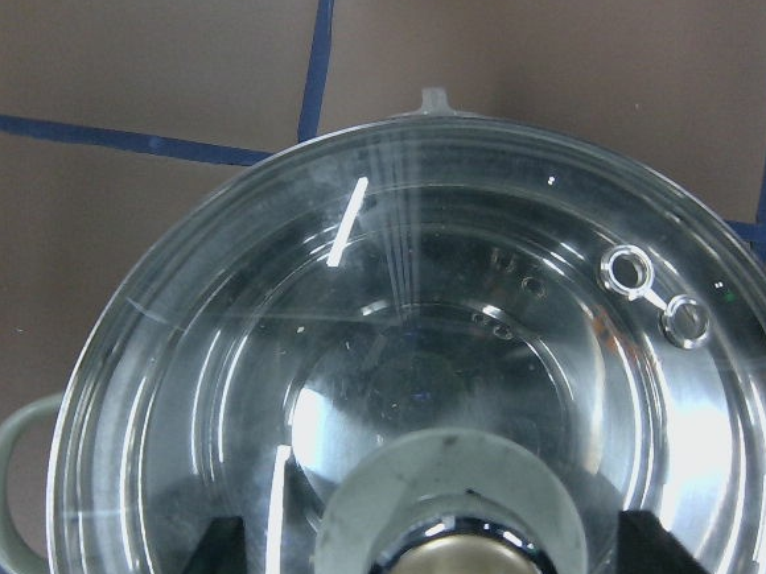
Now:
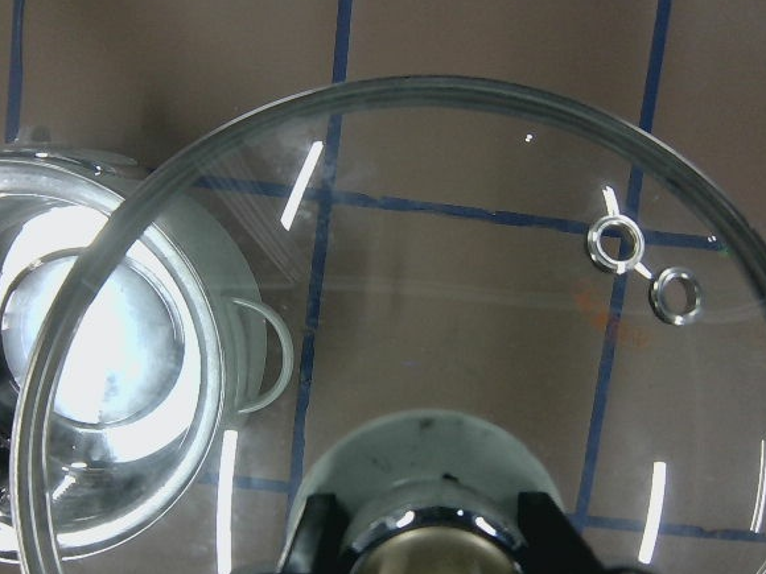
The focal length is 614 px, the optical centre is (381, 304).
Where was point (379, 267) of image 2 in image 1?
out of view
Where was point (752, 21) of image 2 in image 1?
out of view
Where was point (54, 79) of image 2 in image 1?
[371, 54]
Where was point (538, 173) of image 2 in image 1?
out of view
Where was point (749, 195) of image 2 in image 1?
out of view
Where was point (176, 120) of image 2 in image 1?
[544, 117]
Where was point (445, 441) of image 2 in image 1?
moved
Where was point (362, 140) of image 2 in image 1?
out of view
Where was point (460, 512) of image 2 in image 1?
on the gripper
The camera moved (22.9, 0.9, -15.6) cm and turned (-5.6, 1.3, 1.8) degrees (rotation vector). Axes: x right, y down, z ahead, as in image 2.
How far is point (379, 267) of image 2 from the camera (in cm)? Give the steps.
Same point in image 1: out of view, so can't triangulate
Depth by eye ≈ 46.9 cm
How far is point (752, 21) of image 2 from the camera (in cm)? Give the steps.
Same point in image 1: out of view, so can't triangulate
Depth by eye ≈ 45.6 cm
